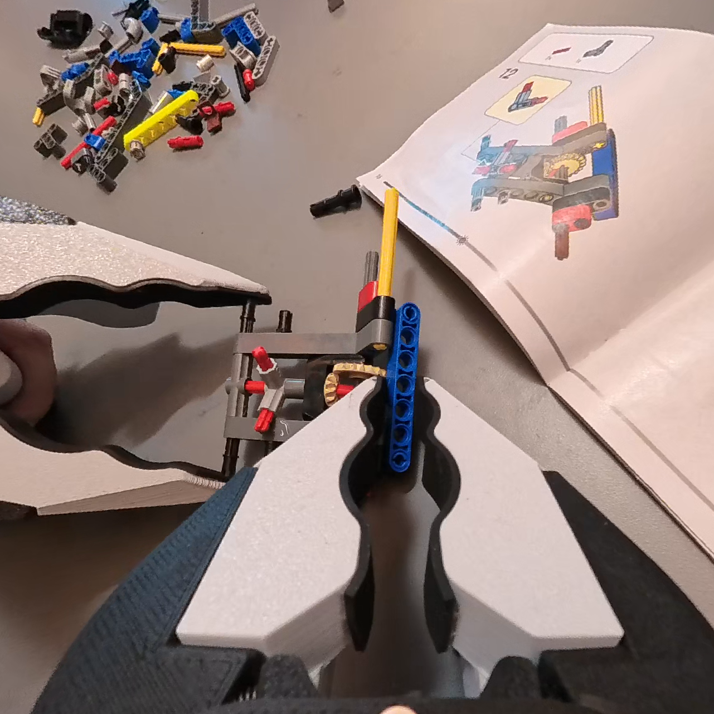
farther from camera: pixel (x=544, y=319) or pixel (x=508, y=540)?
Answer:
pixel (x=544, y=319)
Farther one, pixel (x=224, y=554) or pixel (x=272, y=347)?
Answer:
pixel (x=272, y=347)
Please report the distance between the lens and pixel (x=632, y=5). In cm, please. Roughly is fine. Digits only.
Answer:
19
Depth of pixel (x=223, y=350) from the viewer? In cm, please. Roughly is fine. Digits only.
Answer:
21
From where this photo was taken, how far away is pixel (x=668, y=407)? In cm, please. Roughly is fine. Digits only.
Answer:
12
